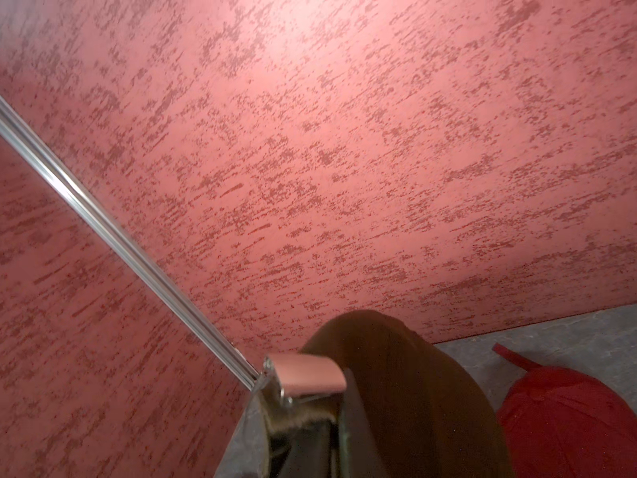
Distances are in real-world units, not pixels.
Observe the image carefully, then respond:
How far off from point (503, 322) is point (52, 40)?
3.006 ft

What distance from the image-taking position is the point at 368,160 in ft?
1.35

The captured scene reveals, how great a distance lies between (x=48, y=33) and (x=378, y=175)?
22.84 inches

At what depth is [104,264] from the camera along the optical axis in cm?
65.4

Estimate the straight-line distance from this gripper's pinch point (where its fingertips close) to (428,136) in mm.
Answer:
362

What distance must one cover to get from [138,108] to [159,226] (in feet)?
0.79

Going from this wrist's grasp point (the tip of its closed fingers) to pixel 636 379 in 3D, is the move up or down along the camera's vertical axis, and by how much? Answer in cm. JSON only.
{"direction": "down", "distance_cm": 13.2}

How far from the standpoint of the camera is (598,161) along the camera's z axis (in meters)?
0.33

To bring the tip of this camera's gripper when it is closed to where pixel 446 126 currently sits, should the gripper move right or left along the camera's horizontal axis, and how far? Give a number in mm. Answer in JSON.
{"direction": "right", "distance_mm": 165}

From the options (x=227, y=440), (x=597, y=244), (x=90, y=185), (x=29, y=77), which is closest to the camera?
(x=597, y=244)

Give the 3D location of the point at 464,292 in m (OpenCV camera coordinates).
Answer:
(0.275, 0.094, 0.489)

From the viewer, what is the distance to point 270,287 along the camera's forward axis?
638 mm

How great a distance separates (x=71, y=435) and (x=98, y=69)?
611 mm

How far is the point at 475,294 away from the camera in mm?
484

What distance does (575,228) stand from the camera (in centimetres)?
37.5

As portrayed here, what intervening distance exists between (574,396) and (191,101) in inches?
25.21

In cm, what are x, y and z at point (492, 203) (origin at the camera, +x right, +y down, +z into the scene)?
(26.6, -5.0, 39.1)

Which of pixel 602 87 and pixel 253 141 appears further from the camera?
pixel 253 141

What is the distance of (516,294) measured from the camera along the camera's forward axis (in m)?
0.46

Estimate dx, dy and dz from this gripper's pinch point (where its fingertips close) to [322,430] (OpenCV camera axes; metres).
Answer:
(-0.010, -0.005, -0.028)

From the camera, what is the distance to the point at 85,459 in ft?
1.77

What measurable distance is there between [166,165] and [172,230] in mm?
152

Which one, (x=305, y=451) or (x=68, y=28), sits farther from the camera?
(x=68, y=28)

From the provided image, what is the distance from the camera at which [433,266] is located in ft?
1.57

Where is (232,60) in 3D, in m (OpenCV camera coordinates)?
(-0.123, -0.241, 0.394)

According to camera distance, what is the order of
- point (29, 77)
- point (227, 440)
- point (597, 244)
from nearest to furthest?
point (597, 244)
point (29, 77)
point (227, 440)

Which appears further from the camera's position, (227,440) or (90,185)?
(227,440)
